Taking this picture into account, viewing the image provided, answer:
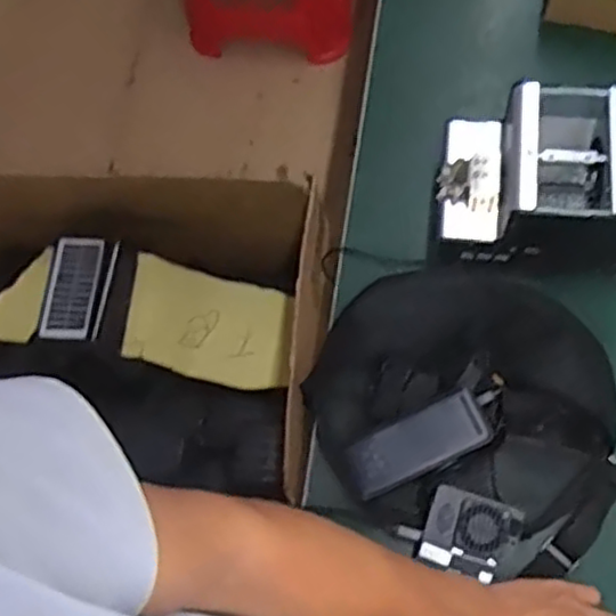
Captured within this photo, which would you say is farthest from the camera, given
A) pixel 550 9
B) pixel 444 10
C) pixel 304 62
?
pixel 304 62

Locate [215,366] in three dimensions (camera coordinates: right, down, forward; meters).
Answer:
(-0.135, 0.085, 1.128)

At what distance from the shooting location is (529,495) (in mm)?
688

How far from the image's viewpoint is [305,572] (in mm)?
447

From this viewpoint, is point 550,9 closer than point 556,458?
No

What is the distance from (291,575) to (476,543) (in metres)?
0.245

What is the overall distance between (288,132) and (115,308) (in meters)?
0.932

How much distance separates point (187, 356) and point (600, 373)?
624 millimetres

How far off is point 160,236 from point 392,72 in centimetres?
40.7

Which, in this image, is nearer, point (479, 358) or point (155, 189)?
point (479, 358)

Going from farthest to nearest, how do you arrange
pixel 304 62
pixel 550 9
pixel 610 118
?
pixel 304 62
pixel 550 9
pixel 610 118

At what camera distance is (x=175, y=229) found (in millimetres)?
1099

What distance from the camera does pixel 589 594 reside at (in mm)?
592

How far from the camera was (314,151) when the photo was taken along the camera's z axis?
6.043 ft

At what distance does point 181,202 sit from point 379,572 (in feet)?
2.114

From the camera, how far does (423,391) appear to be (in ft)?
2.350

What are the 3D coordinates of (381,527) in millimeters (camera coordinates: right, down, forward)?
(65, 195, 684)

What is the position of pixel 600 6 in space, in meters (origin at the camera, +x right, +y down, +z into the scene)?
(0.311, -0.321, 0.793)

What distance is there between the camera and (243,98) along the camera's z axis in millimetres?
1820

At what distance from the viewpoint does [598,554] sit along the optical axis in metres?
0.667

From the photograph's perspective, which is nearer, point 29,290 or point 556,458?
point 556,458

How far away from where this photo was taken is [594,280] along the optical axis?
75.1 cm

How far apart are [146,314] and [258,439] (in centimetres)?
28.0
